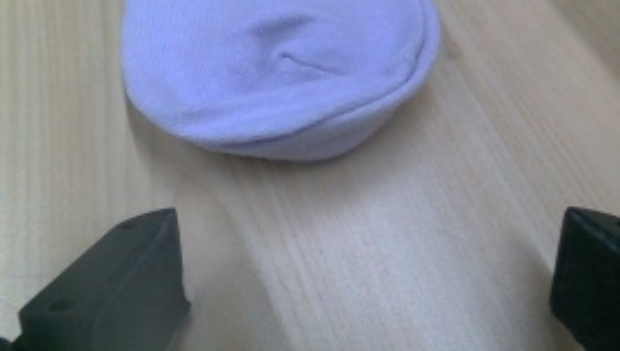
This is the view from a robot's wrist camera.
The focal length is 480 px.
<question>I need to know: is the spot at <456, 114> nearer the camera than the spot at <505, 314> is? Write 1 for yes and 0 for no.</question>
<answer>0</answer>
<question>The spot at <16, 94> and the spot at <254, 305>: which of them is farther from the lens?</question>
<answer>the spot at <16, 94></answer>
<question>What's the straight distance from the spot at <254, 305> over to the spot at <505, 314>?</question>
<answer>roughly 5.3 centimetres</answer>
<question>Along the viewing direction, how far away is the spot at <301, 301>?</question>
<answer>That's 10.2 centimetres.</answer>
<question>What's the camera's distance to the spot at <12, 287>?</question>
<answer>I'd estimate 10.6 centimetres.</answer>
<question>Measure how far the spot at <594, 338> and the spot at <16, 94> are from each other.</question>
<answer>Best guess: 14.9 centimetres.</answer>
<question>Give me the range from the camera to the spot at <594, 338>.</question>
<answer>Its depth is about 7.6 centimetres.</answer>
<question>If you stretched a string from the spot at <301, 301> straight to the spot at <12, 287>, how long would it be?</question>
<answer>About 6.4 centimetres.</answer>
